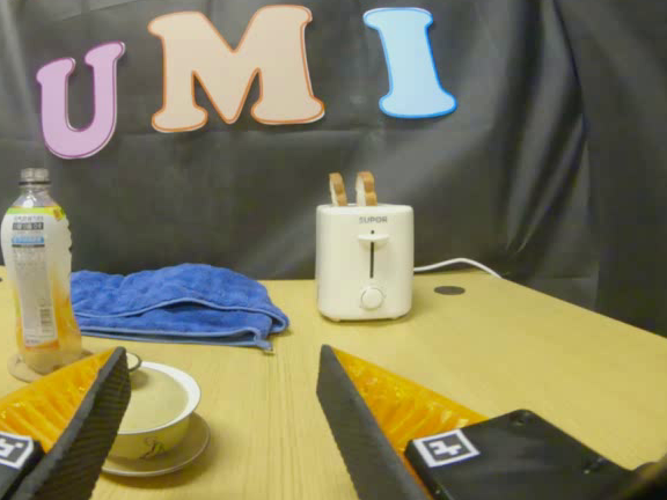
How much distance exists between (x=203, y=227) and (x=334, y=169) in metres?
0.310

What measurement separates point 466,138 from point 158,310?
2.203 feet

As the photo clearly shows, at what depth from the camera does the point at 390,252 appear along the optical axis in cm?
46.7

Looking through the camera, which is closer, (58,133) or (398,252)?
(398,252)

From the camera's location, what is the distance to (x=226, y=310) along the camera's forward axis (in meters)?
0.427

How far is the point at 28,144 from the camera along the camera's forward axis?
0.646 metres

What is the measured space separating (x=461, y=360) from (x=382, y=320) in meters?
0.156

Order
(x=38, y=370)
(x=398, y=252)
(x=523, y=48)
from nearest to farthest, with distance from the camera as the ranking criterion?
(x=38, y=370), (x=398, y=252), (x=523, y=48)

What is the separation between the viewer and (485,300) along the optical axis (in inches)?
22.24

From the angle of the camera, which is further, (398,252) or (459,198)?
(459,198)

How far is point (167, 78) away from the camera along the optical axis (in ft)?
2.223

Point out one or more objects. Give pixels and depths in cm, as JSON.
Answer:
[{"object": "lidded teacup", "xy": [162, 411], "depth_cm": 17.6}, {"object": "folded blue towel", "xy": [175, 303], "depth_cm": 42.3}, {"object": "bottle", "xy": [41, 272], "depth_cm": 22.7}, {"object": "white toaster", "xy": [365, 258], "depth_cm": 46.6}]

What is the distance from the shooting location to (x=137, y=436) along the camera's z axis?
0.509ft

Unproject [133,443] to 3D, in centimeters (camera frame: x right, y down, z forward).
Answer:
(-9.7, 12.6, 15.7)

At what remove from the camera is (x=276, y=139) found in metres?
0.726

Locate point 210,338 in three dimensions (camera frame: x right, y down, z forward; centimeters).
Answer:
(-13.4, 11.8, 39.5)

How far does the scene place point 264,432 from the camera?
240 mm

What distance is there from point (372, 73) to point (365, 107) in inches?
3.50
